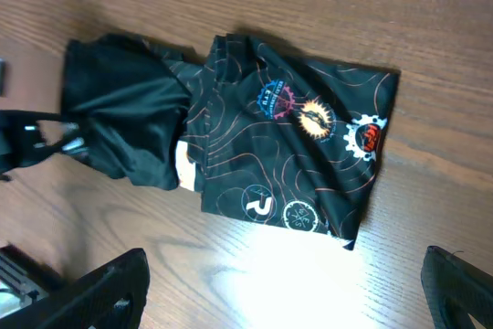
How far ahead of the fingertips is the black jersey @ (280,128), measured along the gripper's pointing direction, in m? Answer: 0.228 m.
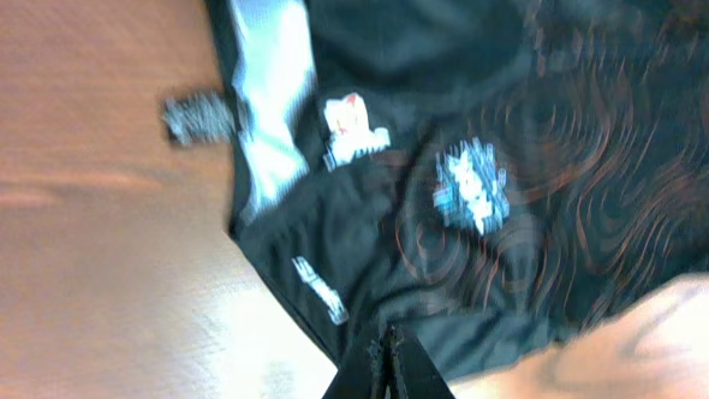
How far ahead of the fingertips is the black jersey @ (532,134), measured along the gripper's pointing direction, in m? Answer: 0.257 m.
